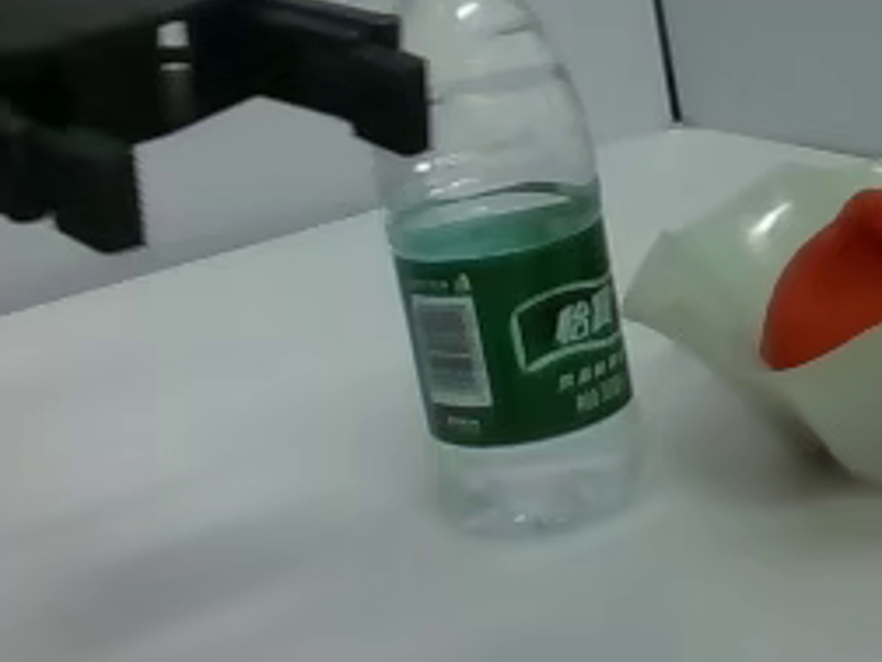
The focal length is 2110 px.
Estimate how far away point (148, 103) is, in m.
0.417
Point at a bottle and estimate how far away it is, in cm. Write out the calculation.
Position in the image: (491, 215)
Edge pixels: (386, 224), (597, 189)
Apparent span = √((597 − 386)² + (224 − 189)²) = 214 px
Real span ≈ 5.7 cm
Depth = focal length × real span ÷ apparent span = 2110 × 5.7 ÷ 214 = 56.2 cm
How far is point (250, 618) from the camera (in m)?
0.557
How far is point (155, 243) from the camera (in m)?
0.960
